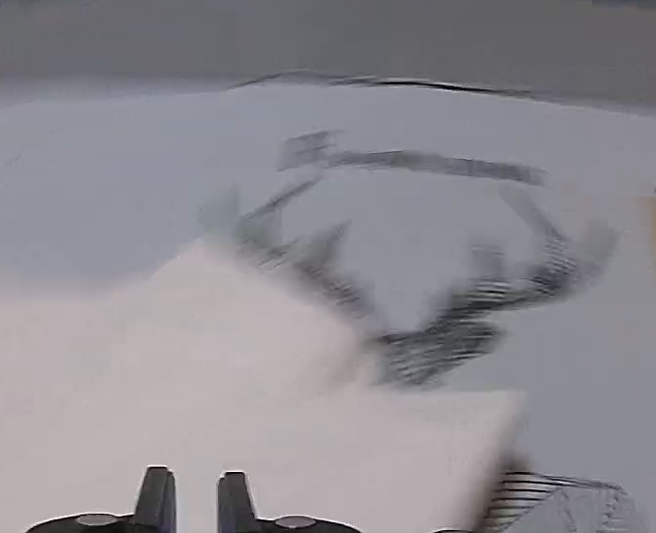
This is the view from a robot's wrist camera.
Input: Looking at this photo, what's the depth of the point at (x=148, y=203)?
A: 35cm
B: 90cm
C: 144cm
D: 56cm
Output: A
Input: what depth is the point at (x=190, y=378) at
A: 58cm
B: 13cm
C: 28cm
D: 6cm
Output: C
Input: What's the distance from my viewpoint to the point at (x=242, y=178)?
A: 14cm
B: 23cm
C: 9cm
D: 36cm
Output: D
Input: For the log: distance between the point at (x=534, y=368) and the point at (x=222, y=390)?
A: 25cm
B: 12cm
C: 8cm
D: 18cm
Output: B
